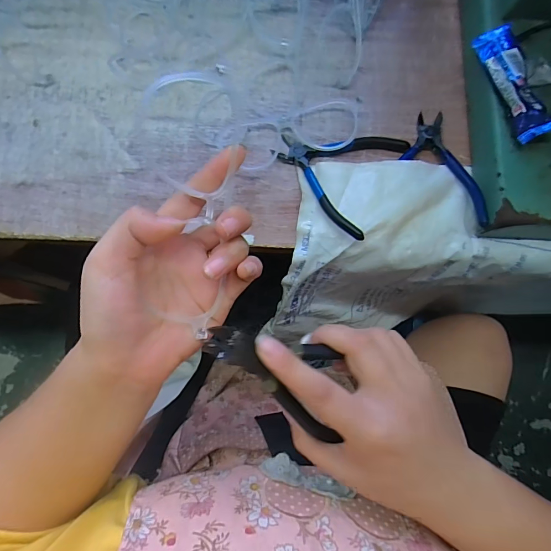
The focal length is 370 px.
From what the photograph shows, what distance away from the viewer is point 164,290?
0.216m

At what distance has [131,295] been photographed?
7.54 inches

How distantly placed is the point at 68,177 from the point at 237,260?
24.1 cm

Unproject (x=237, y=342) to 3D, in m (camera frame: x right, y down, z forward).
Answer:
(-0.020, 0.036, 0.198)

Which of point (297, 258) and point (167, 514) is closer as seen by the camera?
point (167, 514)

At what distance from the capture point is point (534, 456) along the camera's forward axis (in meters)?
1.003

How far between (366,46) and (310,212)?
0.645 ft

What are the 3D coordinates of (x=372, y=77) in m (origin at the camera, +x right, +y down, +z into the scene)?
(0.099, -0.202, 0.373)

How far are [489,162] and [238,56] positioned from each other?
265 mm

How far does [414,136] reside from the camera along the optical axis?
35.6cm

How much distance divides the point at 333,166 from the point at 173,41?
20.8 cm

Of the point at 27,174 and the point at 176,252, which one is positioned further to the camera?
the point at 27,174

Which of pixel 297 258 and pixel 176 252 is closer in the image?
pixel 176 252

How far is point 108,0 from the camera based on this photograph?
1.261 ft

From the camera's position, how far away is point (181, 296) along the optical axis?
220mm

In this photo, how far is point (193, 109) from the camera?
1.193ft

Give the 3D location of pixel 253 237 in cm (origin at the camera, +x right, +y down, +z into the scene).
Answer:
(-2.1, -3.6, 33.9)

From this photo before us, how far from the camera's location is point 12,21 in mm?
384

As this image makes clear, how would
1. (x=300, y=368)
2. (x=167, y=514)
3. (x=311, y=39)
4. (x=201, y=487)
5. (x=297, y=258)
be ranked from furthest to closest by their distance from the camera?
1. (x=311, y=39)
2. (x=297, y=258)
3. (x=201, y=487)
4. (x=167, y=514)
5. (x=300, y=368)

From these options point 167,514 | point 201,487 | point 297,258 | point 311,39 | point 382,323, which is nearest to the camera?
point 167,514

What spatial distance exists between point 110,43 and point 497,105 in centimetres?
37.6

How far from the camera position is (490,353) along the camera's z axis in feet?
1.747

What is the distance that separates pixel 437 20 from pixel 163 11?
0.939ft
